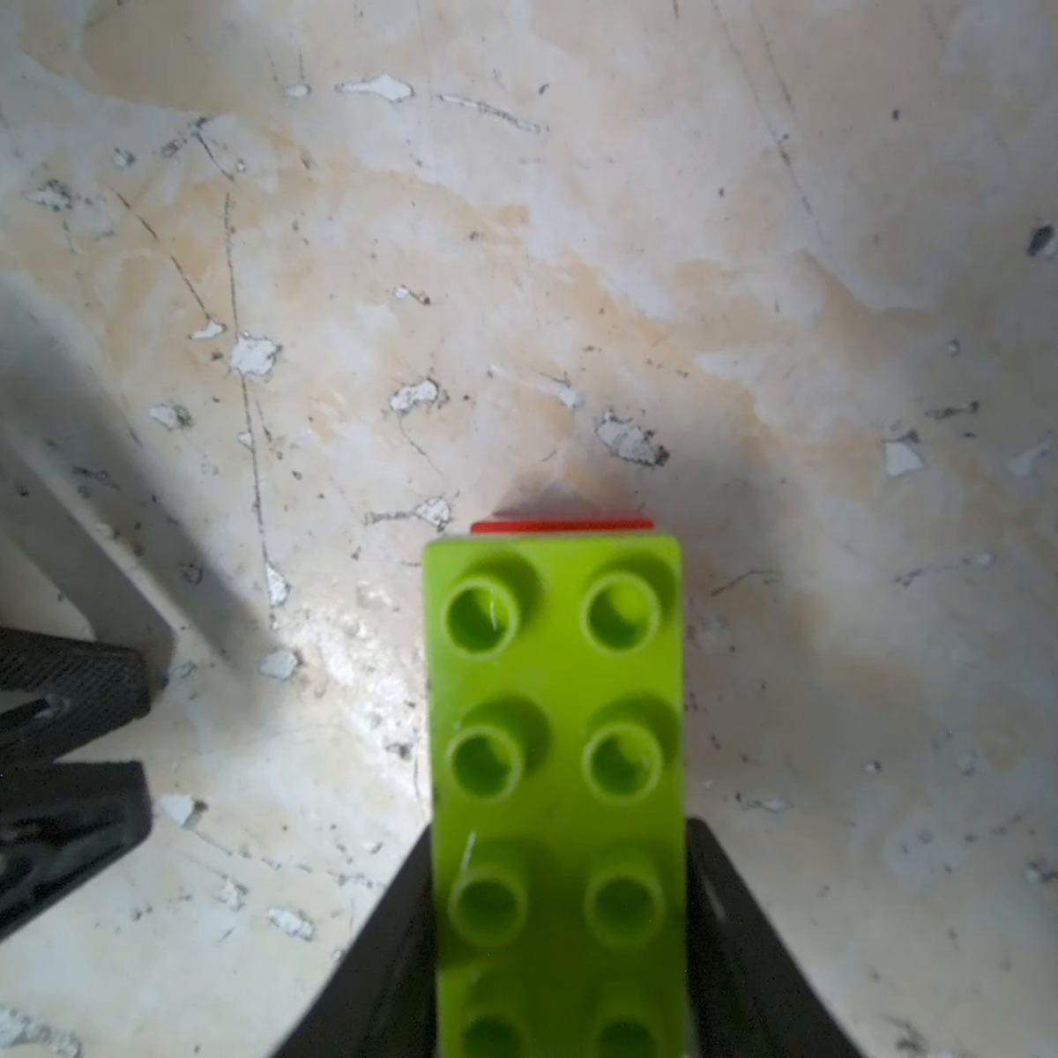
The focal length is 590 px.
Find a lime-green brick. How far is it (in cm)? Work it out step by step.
Position in the image: (554, 614)
Edges: (434, 799), (682, 794)
Apparent size = √((682 - 434)² + (799 - 794)²) = 248 px
Actual size ≈ 3.1 cm
Depth = focal length · actual size / apparent size = 590 · 3.1 / 248 = 7.4 cm
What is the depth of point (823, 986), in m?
0.121
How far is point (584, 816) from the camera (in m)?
0.073
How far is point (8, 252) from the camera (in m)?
0.118
